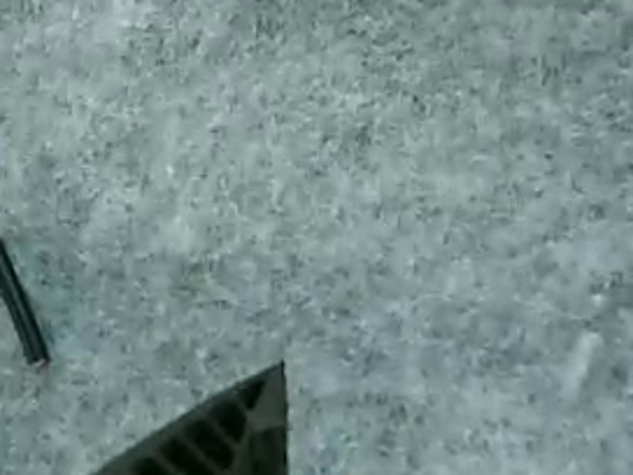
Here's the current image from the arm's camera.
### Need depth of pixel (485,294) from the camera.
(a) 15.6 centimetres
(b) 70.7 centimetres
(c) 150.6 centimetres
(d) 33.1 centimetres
(a)

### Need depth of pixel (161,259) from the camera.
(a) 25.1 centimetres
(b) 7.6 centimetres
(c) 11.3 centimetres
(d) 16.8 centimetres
(d)

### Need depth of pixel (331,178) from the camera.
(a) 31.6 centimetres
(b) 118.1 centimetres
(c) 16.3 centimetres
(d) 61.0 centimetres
(c)

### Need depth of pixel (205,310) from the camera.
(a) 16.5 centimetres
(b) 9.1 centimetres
(a)

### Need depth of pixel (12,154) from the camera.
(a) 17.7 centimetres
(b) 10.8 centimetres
(a)

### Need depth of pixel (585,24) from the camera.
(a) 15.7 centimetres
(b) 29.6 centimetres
(a)

